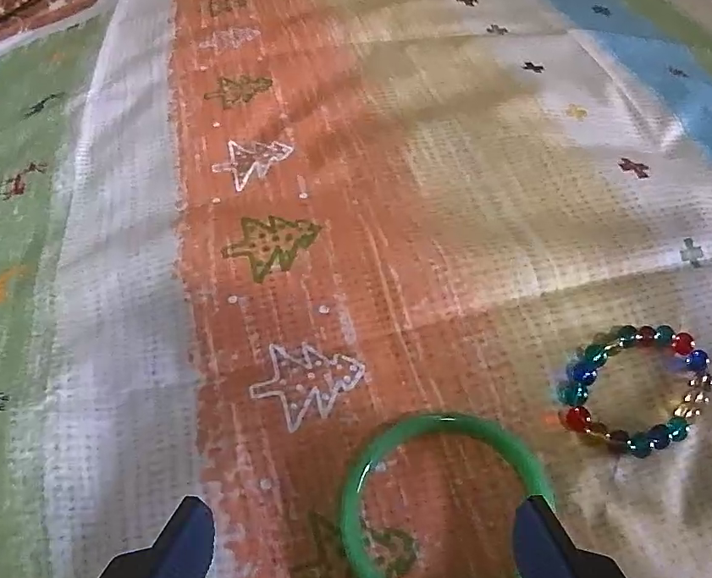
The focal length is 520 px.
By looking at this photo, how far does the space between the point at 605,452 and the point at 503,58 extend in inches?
10.38

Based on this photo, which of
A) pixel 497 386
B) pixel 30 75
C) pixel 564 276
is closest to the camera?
pixel 497 386

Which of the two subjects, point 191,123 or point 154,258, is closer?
point 154,258

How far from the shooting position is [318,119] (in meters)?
0.276

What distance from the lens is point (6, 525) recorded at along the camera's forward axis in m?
0.145

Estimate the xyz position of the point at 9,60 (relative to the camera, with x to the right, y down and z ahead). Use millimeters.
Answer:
(-314, -227, 370)

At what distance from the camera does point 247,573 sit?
5.61 inches

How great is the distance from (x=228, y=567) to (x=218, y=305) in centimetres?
10.3

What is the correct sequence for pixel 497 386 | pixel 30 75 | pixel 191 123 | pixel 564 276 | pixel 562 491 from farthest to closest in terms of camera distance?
pixel 30 75, pixel 191 123, pixel 564 276, pixel 497 386, pixel 562 491

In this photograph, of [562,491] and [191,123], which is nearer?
[562,491]

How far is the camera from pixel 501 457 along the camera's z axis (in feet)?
0.551

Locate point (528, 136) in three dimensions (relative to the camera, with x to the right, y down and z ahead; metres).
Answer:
(0.092, -0.085, 0.264)

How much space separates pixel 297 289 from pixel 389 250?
4.2 cm

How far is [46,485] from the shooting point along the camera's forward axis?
156 millimetres

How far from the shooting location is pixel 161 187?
250mm

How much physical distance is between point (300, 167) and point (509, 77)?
0.501ft

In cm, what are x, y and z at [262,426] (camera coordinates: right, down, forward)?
(-3.3, 4.7, 17.5)

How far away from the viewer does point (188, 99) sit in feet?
0.967

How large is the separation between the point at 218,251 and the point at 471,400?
124 millimetres

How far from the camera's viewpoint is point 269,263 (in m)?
0.218

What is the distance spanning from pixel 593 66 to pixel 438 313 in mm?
252

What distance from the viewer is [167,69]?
0.318 m

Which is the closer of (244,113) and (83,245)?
(83,245)
